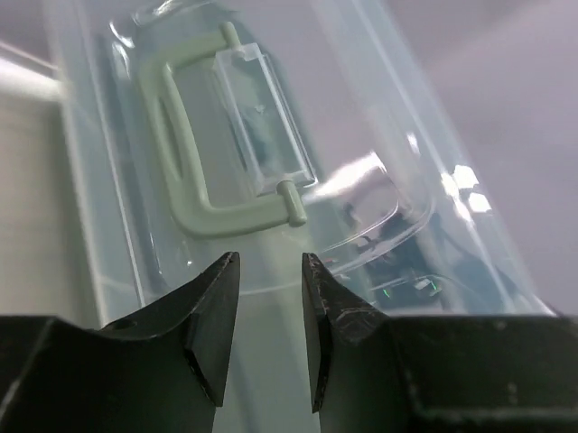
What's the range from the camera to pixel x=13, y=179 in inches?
The camera is separated from pixel x=13, y=179 by 12.6 inches.
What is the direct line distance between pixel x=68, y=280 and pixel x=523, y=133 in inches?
The segment joining pixel x=68, y=280 and pixel x=523, y=133 has a length of 28.8 inches.
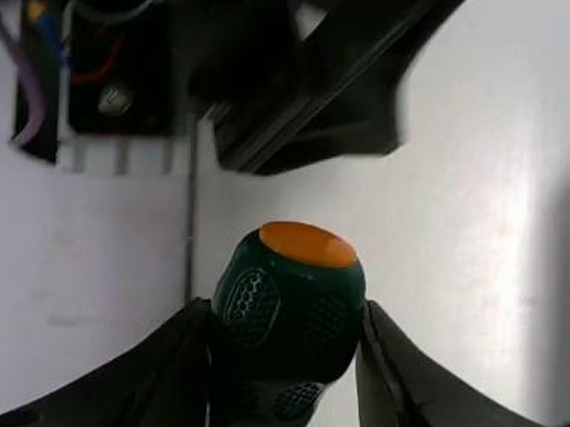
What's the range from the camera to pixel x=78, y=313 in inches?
The camera is separated from pixel x=78, y=313 by 14.9 inches.
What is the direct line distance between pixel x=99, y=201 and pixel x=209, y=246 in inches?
The segment joining pixel x=99, y=201 and pixel x=209, y=246 has a length of 3.0 inches.
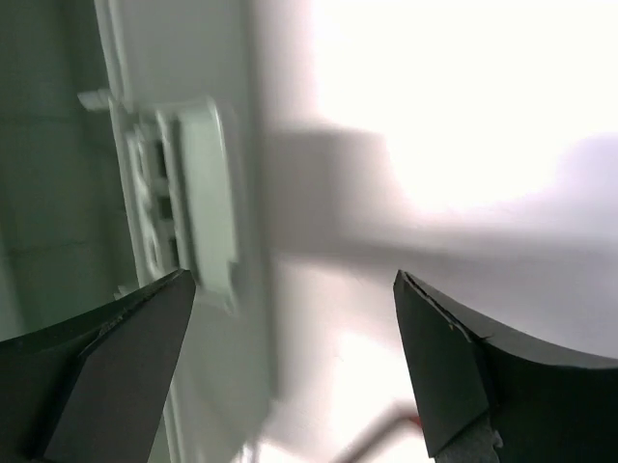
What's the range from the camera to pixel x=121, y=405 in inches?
The camera is separated from pixel x=121, y=405 by 3.7 inches.
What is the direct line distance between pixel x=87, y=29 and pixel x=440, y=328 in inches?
The segment joining pixel x=87, y=29 and pixel x=440, y=328 has a length of 14.9 inches.
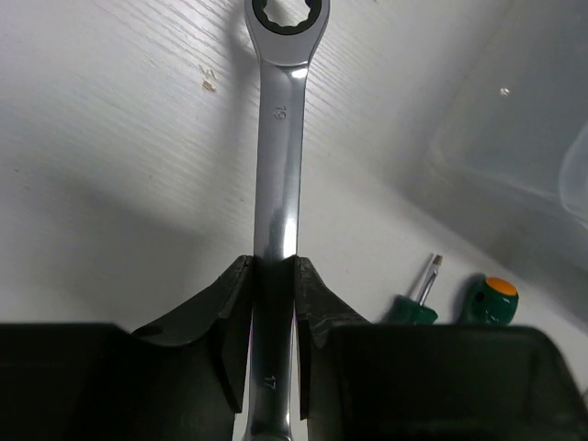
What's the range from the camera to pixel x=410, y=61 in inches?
The camera is separated from pixel x=410, y=61 by 8.3 inches.
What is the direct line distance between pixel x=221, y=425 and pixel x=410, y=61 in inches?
The segment joining pixel x=221, y=425 and pixel x=410, y=61 has a length of 8.4 inches.
